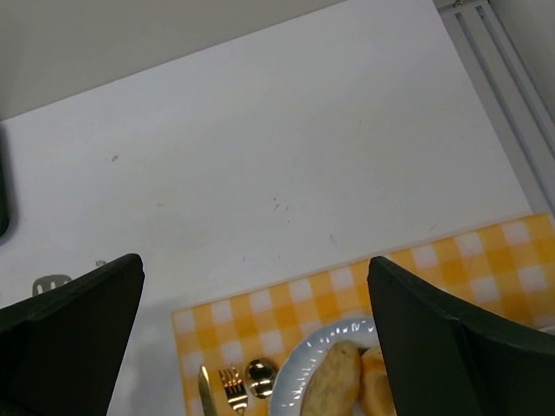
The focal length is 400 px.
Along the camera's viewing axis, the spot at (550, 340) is 7 centimetres out.
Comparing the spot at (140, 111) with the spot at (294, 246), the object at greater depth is the spot at (140, 111).
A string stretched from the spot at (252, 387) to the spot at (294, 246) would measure 17 centimetres.
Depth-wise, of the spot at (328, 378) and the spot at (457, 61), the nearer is the spot at (328, 378).
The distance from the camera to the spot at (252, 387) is 45 centimetres.
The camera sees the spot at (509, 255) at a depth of 44 centimetres.
